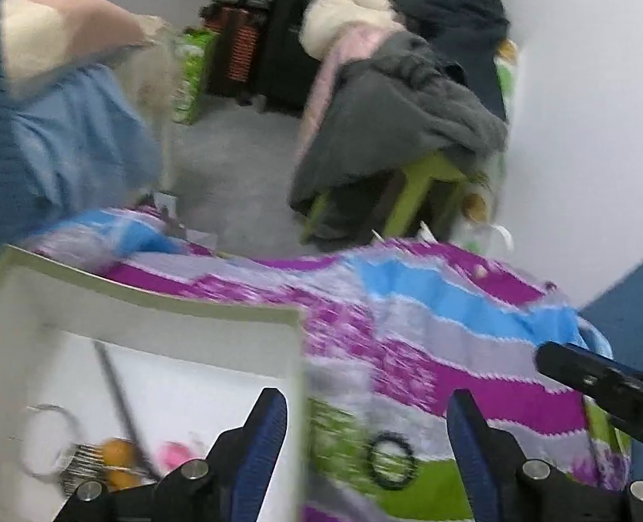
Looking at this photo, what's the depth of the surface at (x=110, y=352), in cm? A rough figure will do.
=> The surface at (x=110, y=352) sits 29 cm from the camera.
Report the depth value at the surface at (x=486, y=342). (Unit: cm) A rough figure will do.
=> From the lens, the surface at (x=486, y=342) is about 41 cm away.
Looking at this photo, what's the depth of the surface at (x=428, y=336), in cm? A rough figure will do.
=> The surface at (x=428, y=336) sits 39 cm from the camera.
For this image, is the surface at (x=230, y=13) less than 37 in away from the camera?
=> No
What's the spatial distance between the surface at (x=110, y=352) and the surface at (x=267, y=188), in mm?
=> Measured in 3D, the distance from the surface at (x=110, y=352) to the surface at (x=267, y=188) is 970 mm.
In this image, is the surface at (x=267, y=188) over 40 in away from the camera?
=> Yes
